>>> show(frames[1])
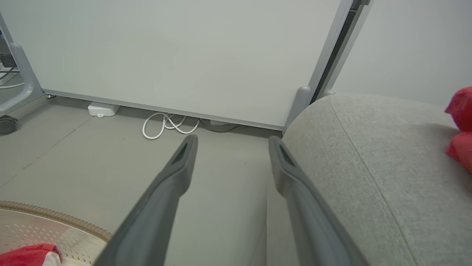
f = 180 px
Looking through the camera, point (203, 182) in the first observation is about 0.516 metres away.
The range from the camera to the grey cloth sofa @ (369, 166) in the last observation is 0.161 metres.
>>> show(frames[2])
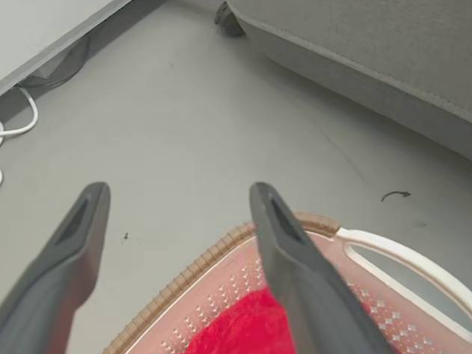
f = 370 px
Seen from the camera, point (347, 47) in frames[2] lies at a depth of 0.394 metres.
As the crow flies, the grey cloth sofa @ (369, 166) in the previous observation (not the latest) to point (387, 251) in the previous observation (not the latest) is 0.072 metres.
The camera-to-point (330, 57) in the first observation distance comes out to 0.499 metres.
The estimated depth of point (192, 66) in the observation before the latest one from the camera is 0.545 metres.
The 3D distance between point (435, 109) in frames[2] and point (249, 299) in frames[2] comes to 0.258 metres.
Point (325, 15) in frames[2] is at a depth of 0.384 metres.
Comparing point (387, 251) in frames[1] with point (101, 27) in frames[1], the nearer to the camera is point (387, 251) in frames[1].
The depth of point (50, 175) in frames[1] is 0.463 metres.
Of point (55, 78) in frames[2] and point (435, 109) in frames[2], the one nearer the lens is point (435, 109) in frames[2].
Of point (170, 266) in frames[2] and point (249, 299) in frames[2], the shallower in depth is point (249, 299) in frames[2].
